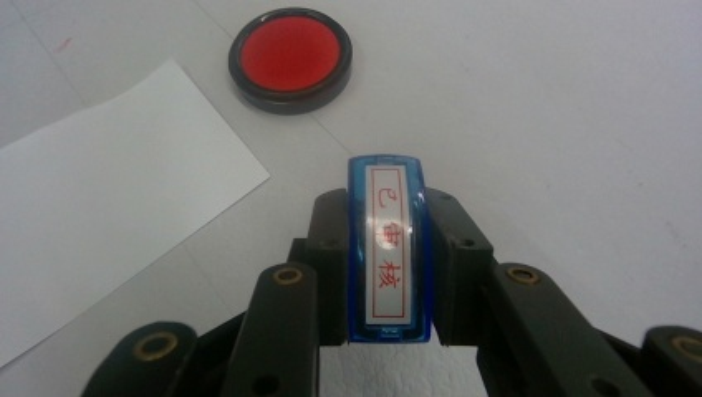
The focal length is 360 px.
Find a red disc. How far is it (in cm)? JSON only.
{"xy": [290, 50], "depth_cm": 20.1}
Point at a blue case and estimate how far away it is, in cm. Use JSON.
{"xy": [383, 285], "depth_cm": 7.7}
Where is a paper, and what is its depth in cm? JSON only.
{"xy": [120, 177], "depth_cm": 18.5}
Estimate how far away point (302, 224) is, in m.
0.173
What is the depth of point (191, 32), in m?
0.225
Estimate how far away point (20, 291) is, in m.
0.163
